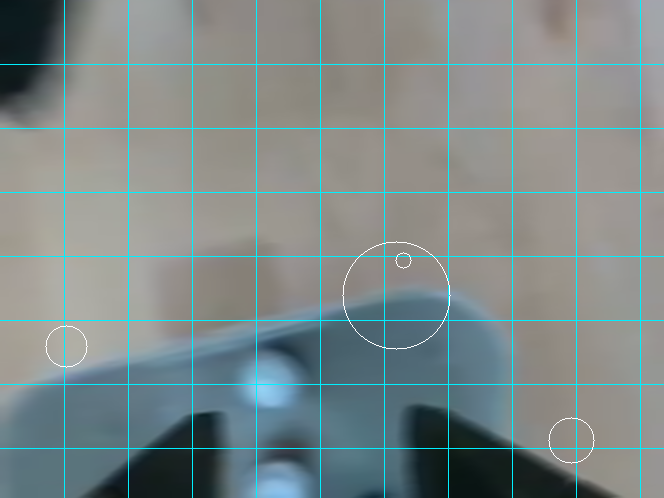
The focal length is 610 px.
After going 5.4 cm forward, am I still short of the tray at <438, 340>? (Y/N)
Y
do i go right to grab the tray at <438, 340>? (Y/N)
Y
